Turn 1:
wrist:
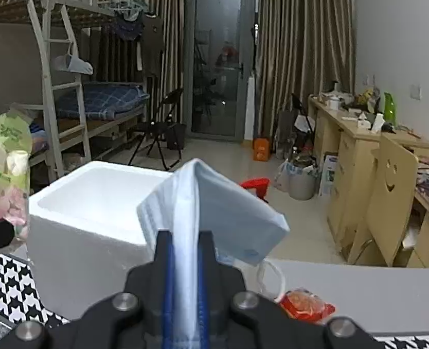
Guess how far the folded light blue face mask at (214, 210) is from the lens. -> Its depth is about 0.15m.
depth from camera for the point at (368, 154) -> The depth is 1.66m.
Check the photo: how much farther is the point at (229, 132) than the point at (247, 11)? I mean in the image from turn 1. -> That's about 0.55m.
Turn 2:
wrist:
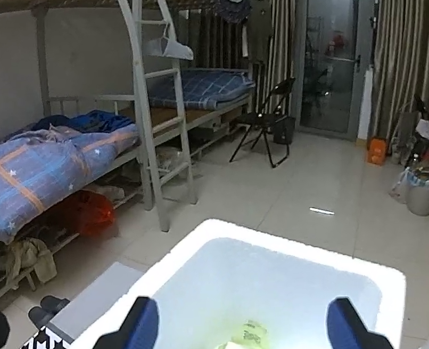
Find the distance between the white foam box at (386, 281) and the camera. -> Maybe 0.20m.
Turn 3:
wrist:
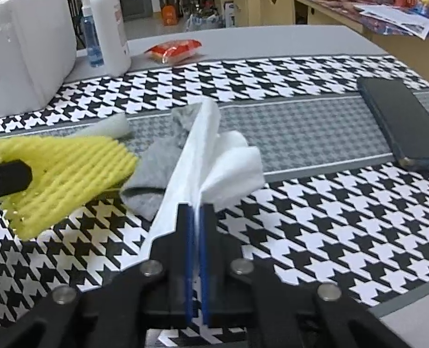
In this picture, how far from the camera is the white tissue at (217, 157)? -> The camera is 0.14m from the white tissue at (217, 157).
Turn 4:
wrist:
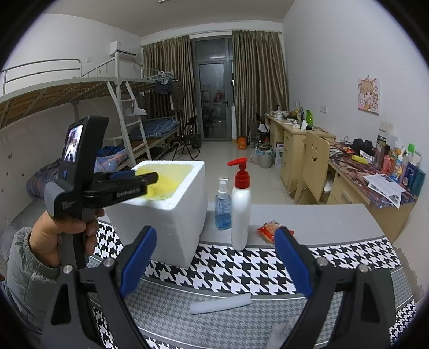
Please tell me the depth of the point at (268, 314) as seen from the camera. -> Somewhere near 0.20m.
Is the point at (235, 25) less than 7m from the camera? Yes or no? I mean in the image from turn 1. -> yes
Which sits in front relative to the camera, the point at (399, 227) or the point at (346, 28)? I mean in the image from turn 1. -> I'd say the point at (399, 227).
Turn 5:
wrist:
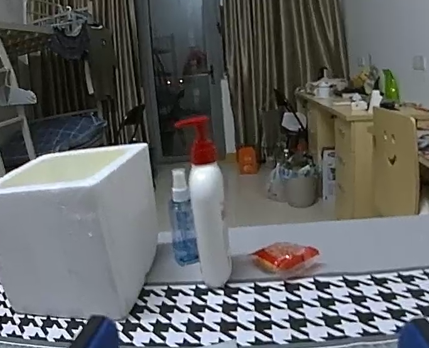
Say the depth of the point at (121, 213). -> The camera is 0.42m from the point at (121, 213).
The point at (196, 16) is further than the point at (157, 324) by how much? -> 3.47m more distance.
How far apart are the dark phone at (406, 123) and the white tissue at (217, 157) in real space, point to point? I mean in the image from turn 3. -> Around 0.23m, point to point.
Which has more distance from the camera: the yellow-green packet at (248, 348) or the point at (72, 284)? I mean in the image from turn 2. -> I think the point at (72, 284).
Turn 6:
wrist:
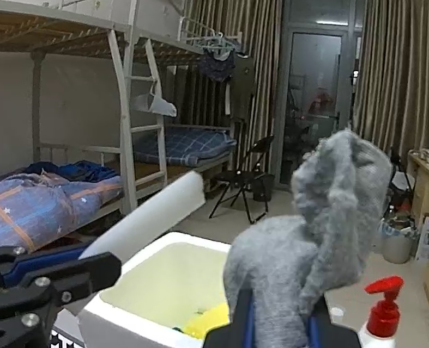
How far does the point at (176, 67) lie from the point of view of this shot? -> Around 4.10m.
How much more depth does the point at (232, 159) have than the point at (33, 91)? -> 1.64m farther.
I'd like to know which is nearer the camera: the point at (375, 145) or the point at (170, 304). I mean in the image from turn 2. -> The point at (170, 304), by the look of it.
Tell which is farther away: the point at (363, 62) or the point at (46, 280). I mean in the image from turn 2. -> The more distant is the point at (363, 62).
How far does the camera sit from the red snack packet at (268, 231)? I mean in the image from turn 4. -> It's roughly 0.36m from the lens.
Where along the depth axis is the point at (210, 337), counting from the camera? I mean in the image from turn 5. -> The point at (210, 337) sits about 0.36m away.
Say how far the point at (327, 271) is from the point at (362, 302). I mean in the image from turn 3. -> It's about 0.03m.
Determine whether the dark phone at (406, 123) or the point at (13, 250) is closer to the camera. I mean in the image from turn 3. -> The point at (13, 250) is nearer the lens.
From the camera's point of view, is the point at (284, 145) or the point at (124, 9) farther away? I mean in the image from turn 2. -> The point at (284, 145), it's more distant.
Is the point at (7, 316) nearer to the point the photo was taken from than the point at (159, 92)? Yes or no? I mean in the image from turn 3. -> yes
